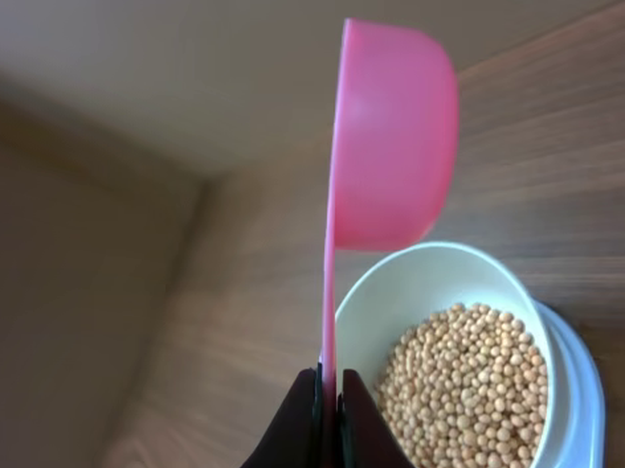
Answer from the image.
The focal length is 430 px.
Along the camera's viewing axis, the surface at x=352, y=358 is 32.5cm out.
The image puts the surface at x=322, y=221 at a depth of 57.6cm.
As for the surface at x=464, y=270 and the surface at x=477, y=246, the farther away is the surface at x=477, y=246.
Between the surface at x=574, y=144 and the surface at x=464, y=270, the distance is 15.9cm.
Measured from the camera, the surface at x=574, y=144 is 33.4cm away.
The surface at x=133, y=193 appears at a camera distance of 92.2cm.
From the viewpoint of this photo, the surface at x=196, y=150 is 87.1cm away.
The real-world distance between the surface at x=196, y=150 and the surface at x=133, y=193 is approximately 17.7cm.
